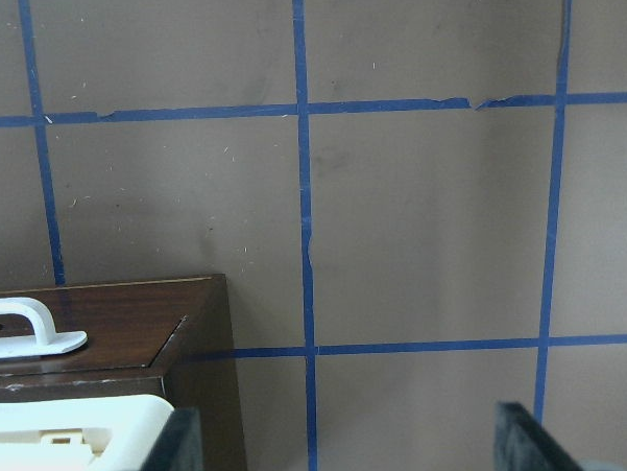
Seen from the camera, which is farther off, the point at column 13, row 374 or the point at column 524, row 234? Answer: point at column 524, row 234
distance camera the point at column 282, row 180
[centimeters] A rough figure will do. Number only. Answer: 46
distance from camera to the point at column 161, row 122? [centimeters] A rough figure will do. Number only. Answer: 44
I need the actual distance from the point at column 396, row 205 to the point at column 13, row 374, not the on-screen one. [centimeters] A rough figure will do. Number only. Answer: 33
What is the depth value of the point at column 238, row 86? [centimeters] A rough figure will do. Number only. Answer: 44
In this picture, how far from the camera is the point at column 396, row 205? [centimeters] A rough figure will do. Number only. Answer: 46
